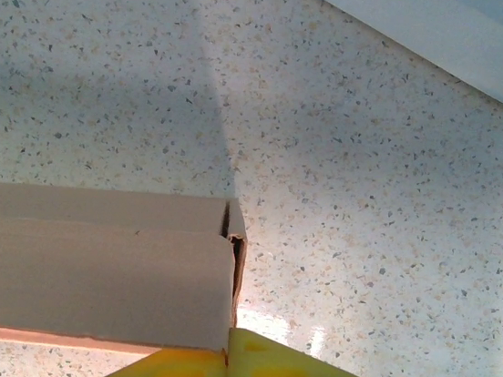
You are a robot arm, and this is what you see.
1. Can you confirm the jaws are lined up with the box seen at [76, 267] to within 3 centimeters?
no
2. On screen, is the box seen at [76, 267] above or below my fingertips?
above
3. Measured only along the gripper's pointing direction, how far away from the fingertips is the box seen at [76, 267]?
8 millimeters
